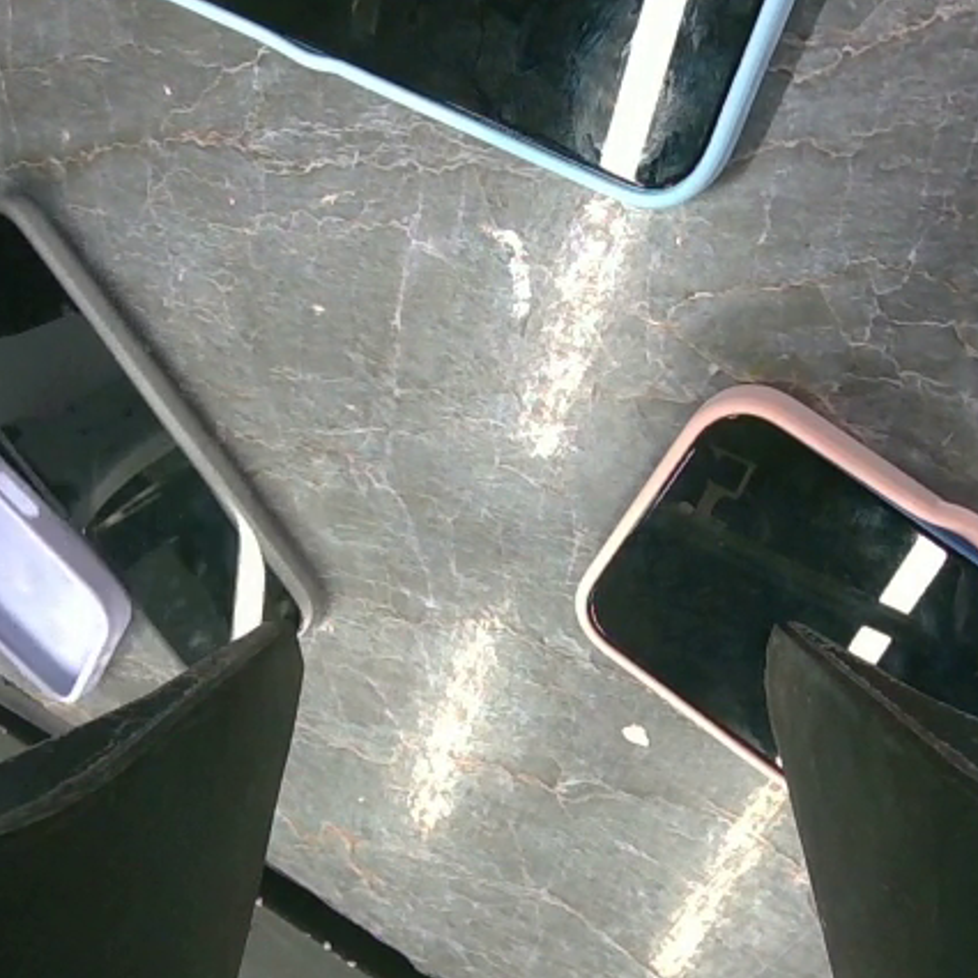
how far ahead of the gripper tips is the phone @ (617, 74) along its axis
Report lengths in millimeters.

85 millimeters

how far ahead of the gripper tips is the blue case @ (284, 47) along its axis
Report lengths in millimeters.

115 millimeters

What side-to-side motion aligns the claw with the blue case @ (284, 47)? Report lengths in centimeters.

left by 5.1 centimeters

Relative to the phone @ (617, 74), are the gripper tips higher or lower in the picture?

lower

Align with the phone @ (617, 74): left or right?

right

